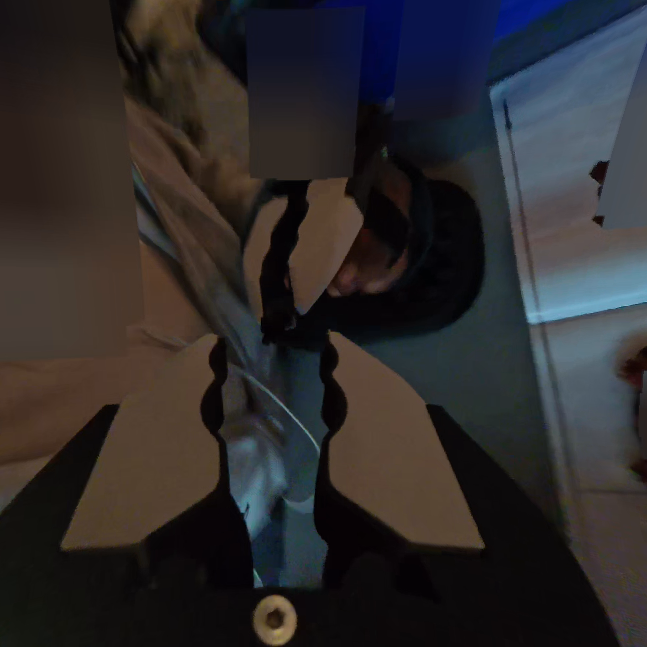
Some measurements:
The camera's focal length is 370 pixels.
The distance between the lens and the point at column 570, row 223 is 26.5 centimeters.
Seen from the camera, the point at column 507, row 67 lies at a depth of 32.8 centimeters.
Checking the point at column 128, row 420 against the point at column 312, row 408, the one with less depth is the point at column 128, row 420.
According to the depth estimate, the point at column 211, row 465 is 7.1 centimeters from the camera.
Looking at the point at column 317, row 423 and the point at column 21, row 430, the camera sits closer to the point at column 21, row 430.
